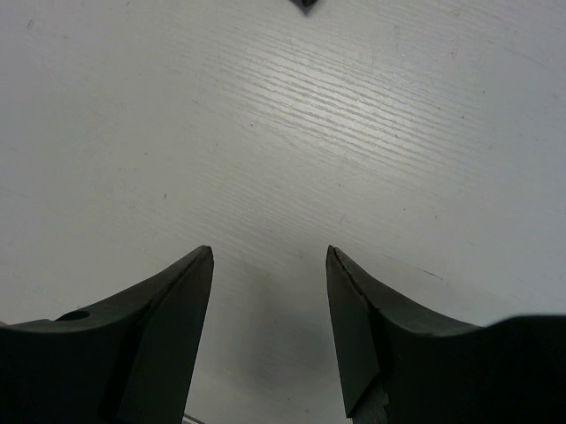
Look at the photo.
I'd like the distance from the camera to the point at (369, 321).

approx. 0.078 metres

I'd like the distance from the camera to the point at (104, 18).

approx. 0.219 metres

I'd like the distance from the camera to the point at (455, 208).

approx. 0.202 metres

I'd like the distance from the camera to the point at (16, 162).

approx. 0.235 metres

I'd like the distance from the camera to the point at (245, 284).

approx. 0.222 metres

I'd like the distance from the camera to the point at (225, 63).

approx. 0.212 metres

